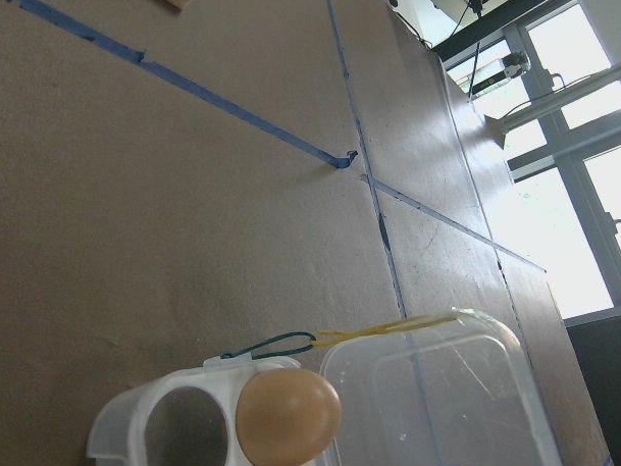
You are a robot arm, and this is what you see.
Input: Check if point [122, 139] is closer to camera than point [112, 352].
Output: No.
Input: What is the true 3D distance from point [407, 342] to point [112, 352]? Give it in cm.
Output: 13.5
Input: What's the camera depth reading for point [479, 261]? Give it in cm.
Output: 70.3
Input: How far is point [407, 342] from me, looking through this camera? Give it in cm.
Output: 23.2
Input: As seen in the photo, which lies farther from the camera: point [242, 280] or point [76, 455]?
Output: point [242, 280]
Input: Estimate the distance from the camera to point [149, 182]. Give it in cm.
Output: 25.3
